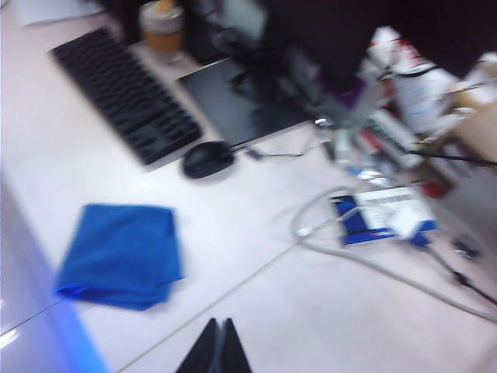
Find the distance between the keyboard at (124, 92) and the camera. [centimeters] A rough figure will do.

71 centimeters

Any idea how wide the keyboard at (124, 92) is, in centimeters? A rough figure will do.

14 centimeters

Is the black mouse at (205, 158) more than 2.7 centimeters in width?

Yes

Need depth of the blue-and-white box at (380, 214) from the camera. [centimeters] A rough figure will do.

66 centimeters

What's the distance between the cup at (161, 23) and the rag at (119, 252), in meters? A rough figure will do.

0.48 meters

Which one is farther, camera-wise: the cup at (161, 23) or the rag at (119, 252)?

The cup

